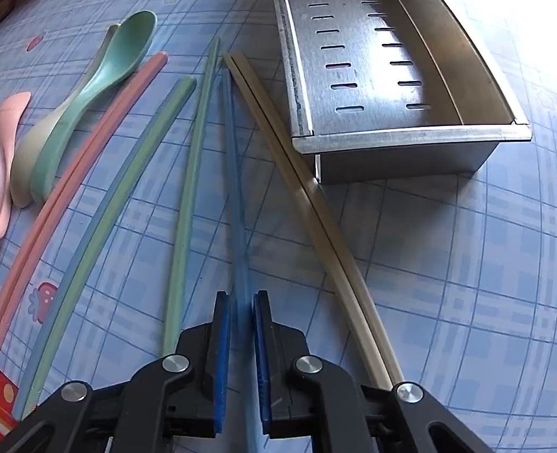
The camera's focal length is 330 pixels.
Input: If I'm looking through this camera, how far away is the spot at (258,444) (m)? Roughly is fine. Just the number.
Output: 0.11
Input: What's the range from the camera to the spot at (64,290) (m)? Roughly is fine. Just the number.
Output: 0.14
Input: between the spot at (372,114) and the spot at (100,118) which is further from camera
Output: spot at (100,118)
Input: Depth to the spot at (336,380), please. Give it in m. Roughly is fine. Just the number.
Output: 0.07
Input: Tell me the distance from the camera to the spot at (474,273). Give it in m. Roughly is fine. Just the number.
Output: 0.12
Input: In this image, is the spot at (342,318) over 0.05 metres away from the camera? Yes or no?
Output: yes
